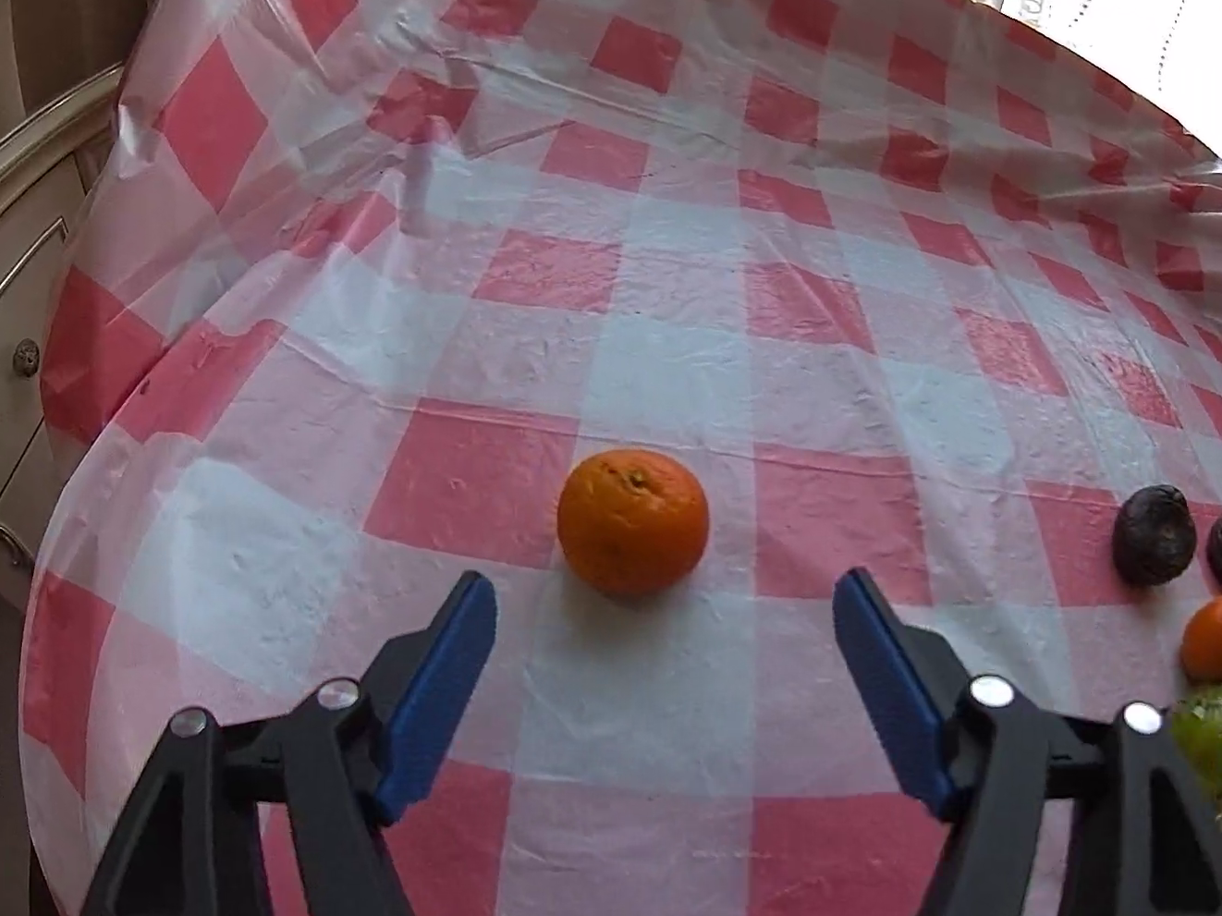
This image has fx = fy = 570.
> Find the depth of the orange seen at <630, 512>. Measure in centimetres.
Approx. 12.8 centimetres.
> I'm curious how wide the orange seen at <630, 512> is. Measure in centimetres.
Approx. 3.6 centimetres.
